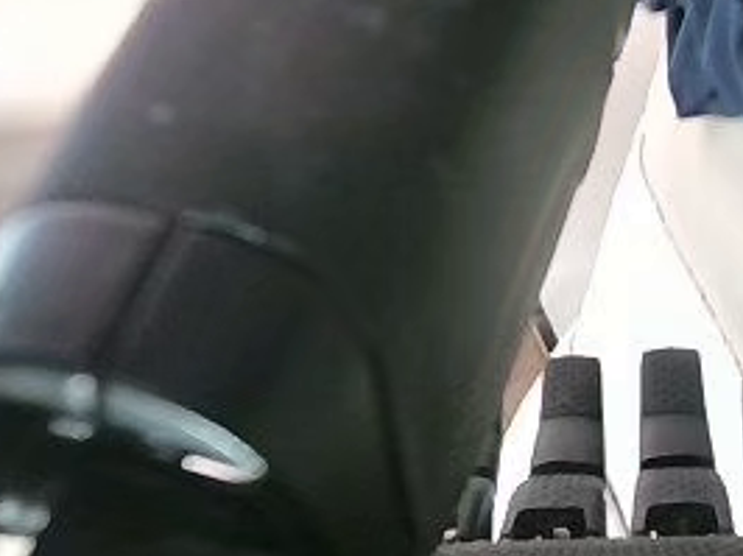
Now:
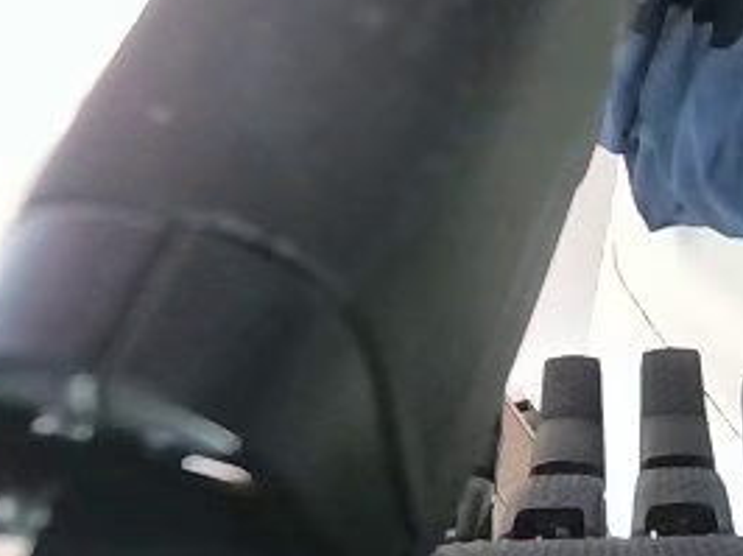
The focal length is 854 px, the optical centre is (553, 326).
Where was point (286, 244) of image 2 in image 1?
on the gripper
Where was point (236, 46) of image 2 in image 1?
on the gripper
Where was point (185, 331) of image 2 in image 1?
on the gripper
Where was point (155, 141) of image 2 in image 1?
on the gripper
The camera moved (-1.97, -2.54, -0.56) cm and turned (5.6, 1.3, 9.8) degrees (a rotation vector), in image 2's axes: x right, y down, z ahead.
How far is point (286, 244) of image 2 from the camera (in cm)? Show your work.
Same point in image 1: it moves with the camera, so can't triangulate
Estimated depth: about 5.1 cm
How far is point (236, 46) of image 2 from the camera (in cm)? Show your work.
Same point in image 1: it moves with the camera, so can't triangulate
Estimated depth: about 5.5 cm
